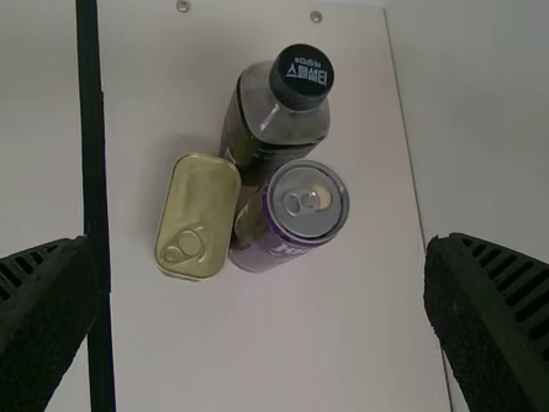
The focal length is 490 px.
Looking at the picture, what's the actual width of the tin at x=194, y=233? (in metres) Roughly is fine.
Approximately 0.05 metres.
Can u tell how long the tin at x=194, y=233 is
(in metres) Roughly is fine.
Approximately 0.10 metres.
